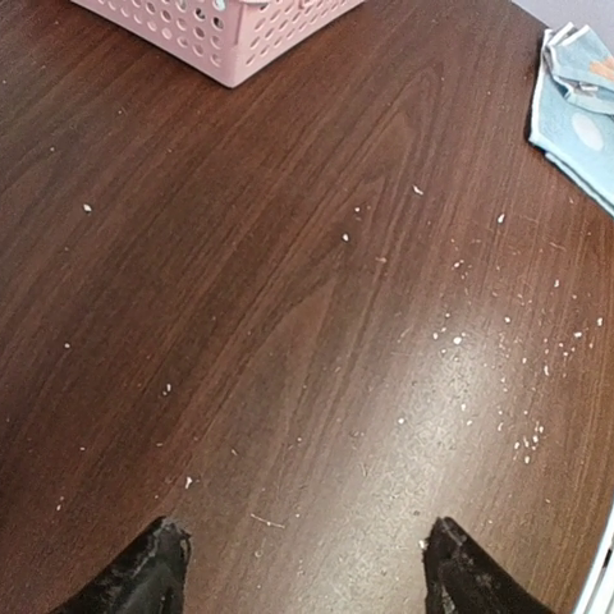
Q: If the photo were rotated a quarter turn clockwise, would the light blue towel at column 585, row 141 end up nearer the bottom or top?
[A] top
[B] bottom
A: B
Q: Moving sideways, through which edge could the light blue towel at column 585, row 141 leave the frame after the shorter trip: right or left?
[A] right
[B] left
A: A
